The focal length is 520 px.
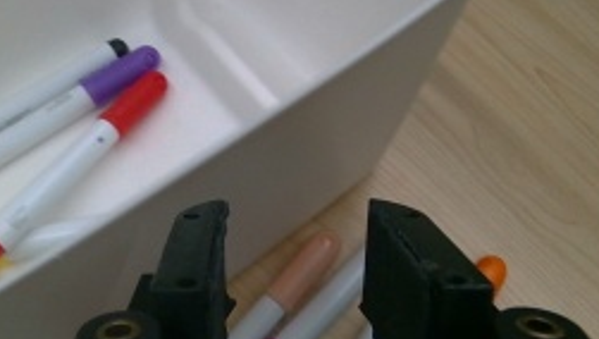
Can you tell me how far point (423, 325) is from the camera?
0.244ft

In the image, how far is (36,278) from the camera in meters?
0.11

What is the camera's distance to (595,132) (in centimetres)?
31.6

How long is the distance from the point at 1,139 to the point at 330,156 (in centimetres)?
17.5

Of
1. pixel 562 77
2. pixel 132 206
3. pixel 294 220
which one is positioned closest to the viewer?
pixel 132 206

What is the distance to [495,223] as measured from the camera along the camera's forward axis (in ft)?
0.93

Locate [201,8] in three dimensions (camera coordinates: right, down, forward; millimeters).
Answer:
(-60, -97, 317)

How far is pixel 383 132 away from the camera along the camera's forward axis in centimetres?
22.6

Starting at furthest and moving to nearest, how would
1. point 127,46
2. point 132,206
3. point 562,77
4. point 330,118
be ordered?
1. point 562,77
2. point 127,46
3. point 330,118
4. point 132,206

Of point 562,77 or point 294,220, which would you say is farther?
point 562,77

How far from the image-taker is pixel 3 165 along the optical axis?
260 mm

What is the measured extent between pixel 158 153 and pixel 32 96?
0.245 feet

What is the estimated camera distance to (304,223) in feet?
0.84

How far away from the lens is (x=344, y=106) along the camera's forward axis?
0.529ft

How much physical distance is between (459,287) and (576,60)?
1.036ft

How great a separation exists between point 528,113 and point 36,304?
0.942ft

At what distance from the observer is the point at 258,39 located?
0.31 m

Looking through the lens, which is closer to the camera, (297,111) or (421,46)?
(297,111)

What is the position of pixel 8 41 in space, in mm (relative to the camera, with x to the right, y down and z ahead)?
(-153, -67, 264)

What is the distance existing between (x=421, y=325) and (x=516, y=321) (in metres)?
0.01

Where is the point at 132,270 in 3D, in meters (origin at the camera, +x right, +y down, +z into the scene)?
(-0.046, 0.028, 0.139)

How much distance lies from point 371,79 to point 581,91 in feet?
0.74

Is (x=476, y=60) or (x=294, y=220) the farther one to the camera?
(x=476, y=60)
